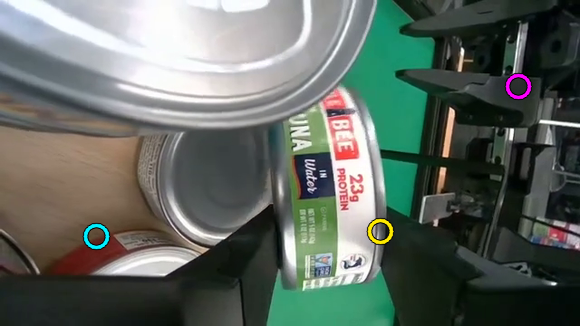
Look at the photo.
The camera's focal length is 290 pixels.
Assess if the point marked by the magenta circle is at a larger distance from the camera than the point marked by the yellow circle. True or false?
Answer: True.
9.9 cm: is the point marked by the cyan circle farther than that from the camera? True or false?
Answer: True.
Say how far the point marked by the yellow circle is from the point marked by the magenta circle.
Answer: 15.7 cm.
